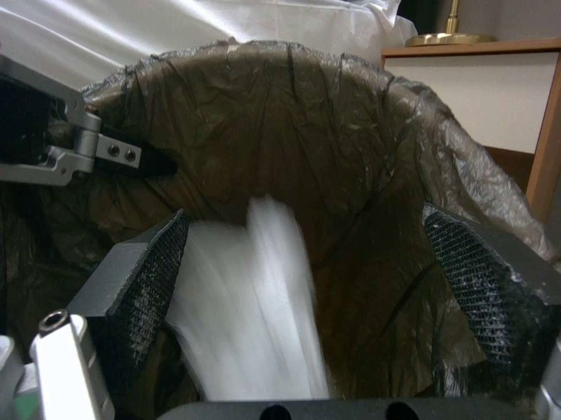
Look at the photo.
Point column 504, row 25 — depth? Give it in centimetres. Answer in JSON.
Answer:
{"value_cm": 80.0}
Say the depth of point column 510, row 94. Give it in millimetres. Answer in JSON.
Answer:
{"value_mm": 588}
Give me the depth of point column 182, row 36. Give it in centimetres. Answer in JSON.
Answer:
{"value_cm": 54.8}
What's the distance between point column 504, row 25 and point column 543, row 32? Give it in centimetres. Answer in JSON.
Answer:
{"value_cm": 9.1}
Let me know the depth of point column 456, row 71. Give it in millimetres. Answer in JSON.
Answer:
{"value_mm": 650}
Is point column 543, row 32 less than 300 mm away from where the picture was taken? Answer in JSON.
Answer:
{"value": false}
